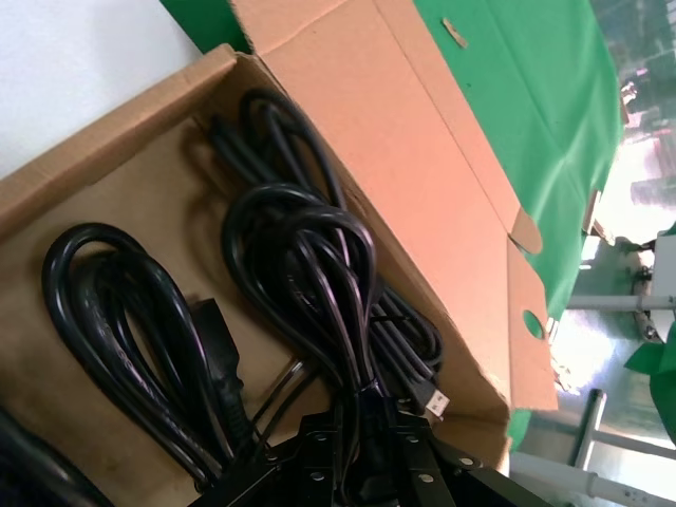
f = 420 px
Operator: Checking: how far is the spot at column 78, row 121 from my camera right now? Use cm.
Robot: about 16.5 centimetres
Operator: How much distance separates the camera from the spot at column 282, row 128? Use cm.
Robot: about 16.8 centimetres
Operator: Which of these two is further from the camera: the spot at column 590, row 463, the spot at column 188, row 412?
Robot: the spot at column 590, row 463
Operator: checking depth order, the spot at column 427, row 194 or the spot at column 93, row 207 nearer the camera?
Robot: the spot at column 93, row 207
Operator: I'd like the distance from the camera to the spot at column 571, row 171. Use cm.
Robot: about 49.2 centimetres
